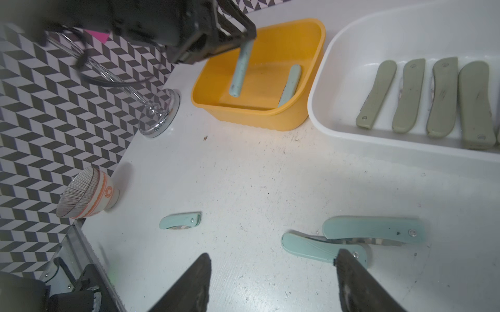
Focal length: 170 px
(1) gripper-frame offset to the grey-green knives?
Solution: right 0.181 m, up 0.057 m, forward 0.167 m
(2) In the wrist camera, up or down from the end effector centerline, how far is the mint-blue knife?
Solution: up 0.085 m
(3) how should u move the fingers to reach the yellow box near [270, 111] (side, height, depth)
Solution: right 0.011 m, up 0.036 m, forward 0.188 m
(4) Checking alignment with the mint-blue knife: does the arm go left or right?
Solution: left
